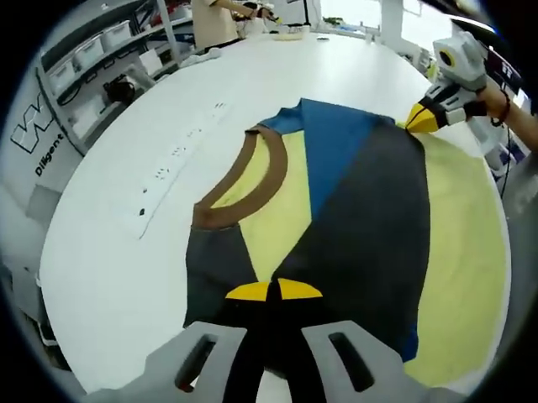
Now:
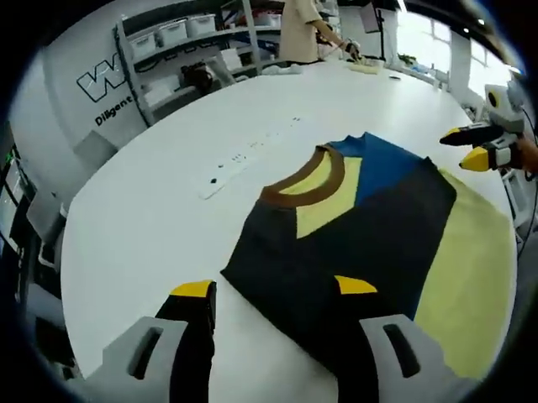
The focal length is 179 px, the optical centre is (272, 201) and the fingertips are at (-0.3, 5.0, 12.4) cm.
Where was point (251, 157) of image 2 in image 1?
[176, 167]
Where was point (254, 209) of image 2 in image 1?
[191, 238]
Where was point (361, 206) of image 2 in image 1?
[319, 192]
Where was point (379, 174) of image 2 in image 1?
[329, 144]
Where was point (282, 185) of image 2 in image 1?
[214, 195]
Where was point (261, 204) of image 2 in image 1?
[196, 229]
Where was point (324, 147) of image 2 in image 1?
[254, 129]
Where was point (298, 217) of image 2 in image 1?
[243, 234]
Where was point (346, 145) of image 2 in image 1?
[281, 120]
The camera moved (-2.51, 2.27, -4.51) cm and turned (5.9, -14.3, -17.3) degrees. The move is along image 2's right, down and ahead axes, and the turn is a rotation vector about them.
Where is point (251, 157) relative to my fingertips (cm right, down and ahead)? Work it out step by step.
Same point in image 1: (176, 167)
Lens distortion: too large to triangulate
Depth ~ 28.7 cm
Right of the camera ~ -3.5 cm
Down from the camera ~ -7.3 cm
From the fingertips = (right, down, depth) - fingertips = (-3.5, -7.3, 28.7) - (-0.3, 5.0, 12.4) = (-3.2, -12.3, 16.3) cm
Between the fingers? no
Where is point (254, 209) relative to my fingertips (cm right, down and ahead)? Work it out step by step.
Same point in image 1: (191, 238)
Lens distortion: too large to triangulate
Depth ~ 21.2 cm
Right of the camera = (x - centre x) * depth / focal length = (254 - 272) * 21.2 / 179 = -2.1 cm
Down from the camera = (y - centre y) * depth / focal length = (209 - 201) * 21.2 / 179 = 0.9 cm
From the fingertips = (right, down, depth) - fingertips = (-2.1, 0.9, 21.2) - (-0.3, 5.0, 12.4) = (-1.8, -4.1, 8.8) cm
Between the fingers? no
